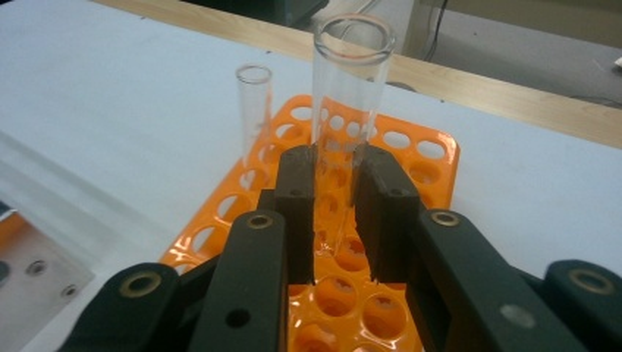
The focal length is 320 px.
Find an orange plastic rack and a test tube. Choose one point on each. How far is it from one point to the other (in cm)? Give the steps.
Orange plastic rack: at (348, 311), depth ≈ 14.3 cm
Test tube: at (253, 75), depth ≈ 14.0 cm
Gap across the image ≈ 11.3 cm
Depth gap = 14.3 − 14.0 = 0.3 cm
Distance = √(gap across the image² + depth gap²) = √(11.3² + 0.3²) = 11.3 cm
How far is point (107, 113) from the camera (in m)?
0.30
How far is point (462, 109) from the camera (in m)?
0.31
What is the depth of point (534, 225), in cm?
22.8
